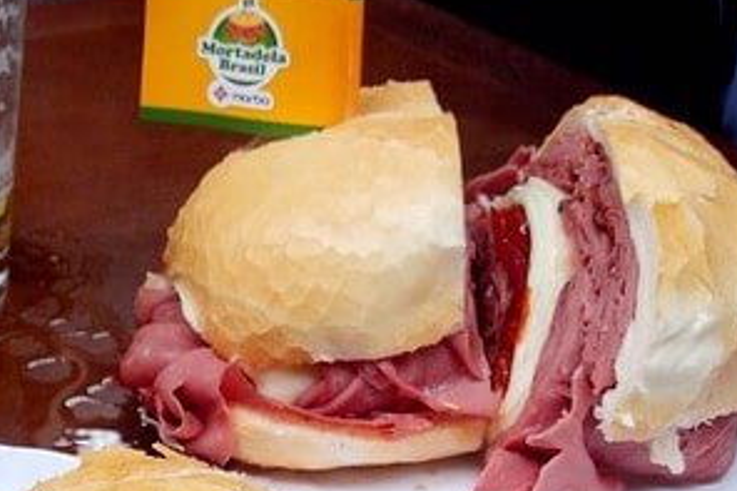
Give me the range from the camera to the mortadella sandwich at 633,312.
~61.0 centimeters
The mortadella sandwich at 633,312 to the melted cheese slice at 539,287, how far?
~3.2 centimeters
